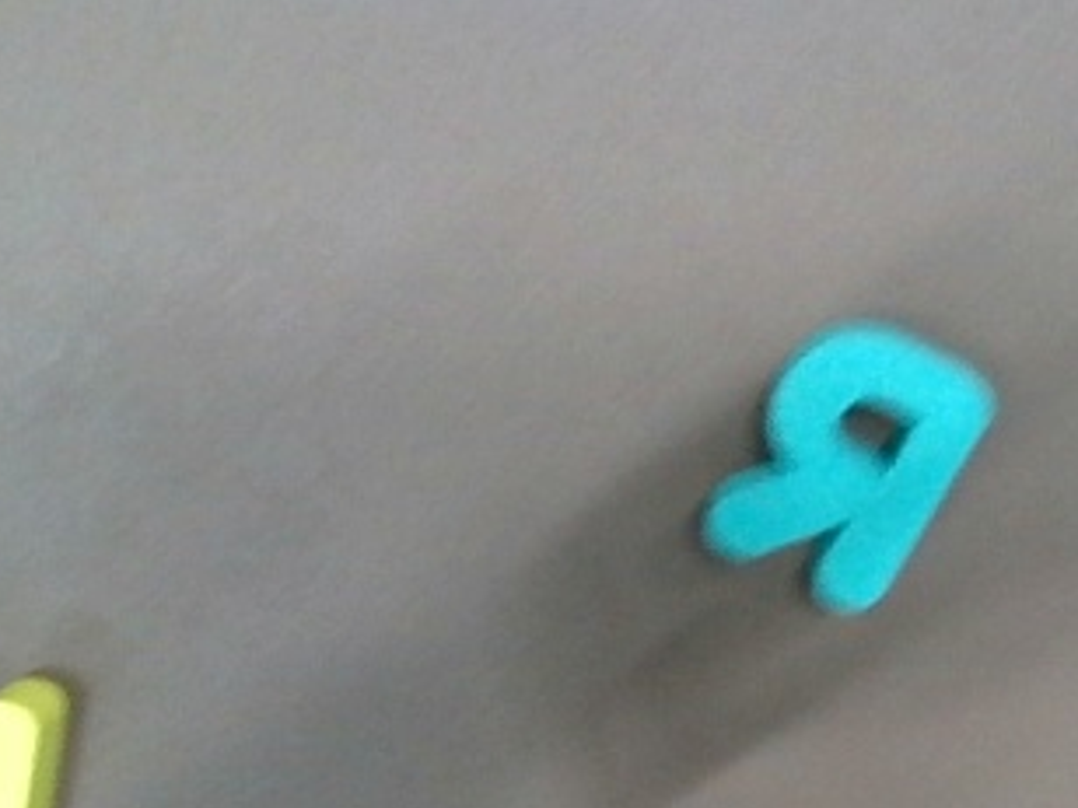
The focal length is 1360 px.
Input: open gripper how much for the teal letter? (in inches)
Output: Approx. 1.0 in.
